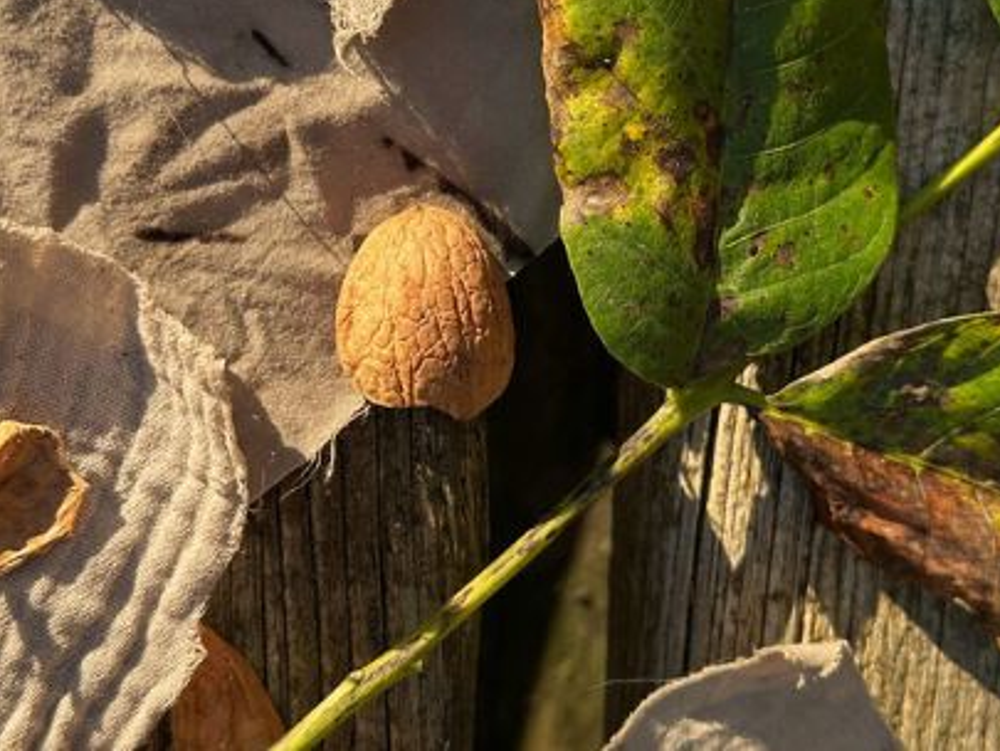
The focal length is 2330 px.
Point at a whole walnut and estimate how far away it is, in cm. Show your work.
Position in the image: (425, 314)
Edges: (408, 208), (443, 411)
Size in the image = sqrt((443 - 408)^2 + (411 - 208)^2) = 206 px
True size ≈ 3.7 cm
Distance = focal length * true size / size in the image = 2330 * 3.7 / 206 = 41.8 cm
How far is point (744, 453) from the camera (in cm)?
45.2
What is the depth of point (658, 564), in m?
0.468
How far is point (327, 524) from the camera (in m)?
0.444
